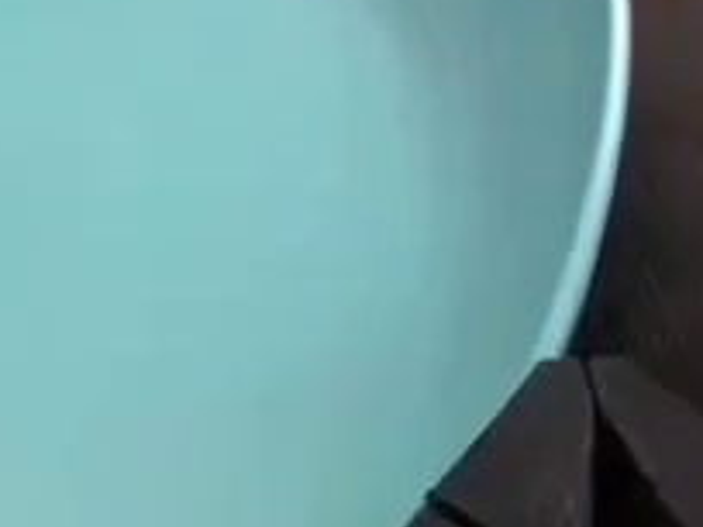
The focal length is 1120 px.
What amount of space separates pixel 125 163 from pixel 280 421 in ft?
0.21

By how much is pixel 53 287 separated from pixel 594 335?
9.3 cm

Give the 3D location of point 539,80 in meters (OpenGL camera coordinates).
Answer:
(0.028, 0.027, -0.162)

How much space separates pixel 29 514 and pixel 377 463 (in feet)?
0.18

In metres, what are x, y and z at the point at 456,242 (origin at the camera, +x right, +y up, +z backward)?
(0.016, 0.003, -0.164)

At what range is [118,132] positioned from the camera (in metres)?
0.21

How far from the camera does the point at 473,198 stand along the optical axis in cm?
16.6

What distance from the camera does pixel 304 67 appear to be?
197 mm

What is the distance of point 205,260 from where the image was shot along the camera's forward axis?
185 millimetres

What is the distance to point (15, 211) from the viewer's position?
0.21 meters

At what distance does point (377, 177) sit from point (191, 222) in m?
0.03

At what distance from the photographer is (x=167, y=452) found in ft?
0.56

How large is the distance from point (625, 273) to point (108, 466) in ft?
0.27

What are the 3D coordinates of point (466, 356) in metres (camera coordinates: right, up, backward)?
(0.016, -0.013, -0.153)

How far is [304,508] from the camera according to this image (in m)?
0.15

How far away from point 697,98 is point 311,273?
65 millimetres

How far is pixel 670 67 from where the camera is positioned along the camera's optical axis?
170mm

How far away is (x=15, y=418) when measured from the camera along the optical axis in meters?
0.18
